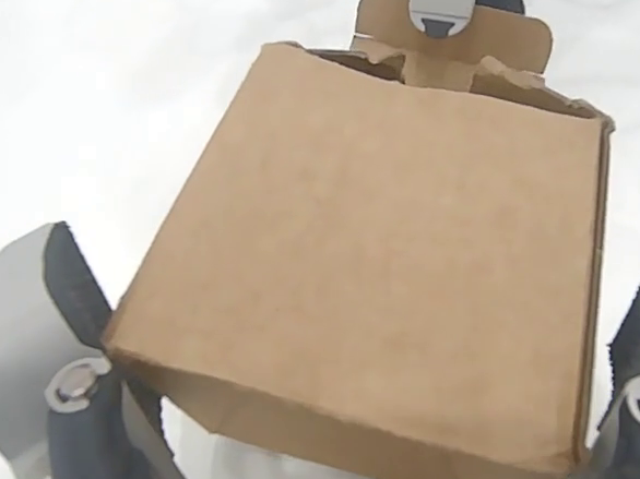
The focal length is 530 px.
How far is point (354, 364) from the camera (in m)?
0.088
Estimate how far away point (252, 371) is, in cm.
8.7
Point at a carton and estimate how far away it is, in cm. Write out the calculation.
Location: (378, 266)
Opposite edges: (189, 176), (597, 288)
Size in the image = sqrt((597 - 189)^2 + (288 - 176)^2) = 423 px
Actual size: about 8.4 cm
Distance from the camera = focal length * actual size / size in the image = 530 * 8.4 / 423 = 10.5 cm
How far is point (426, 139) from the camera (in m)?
0.113
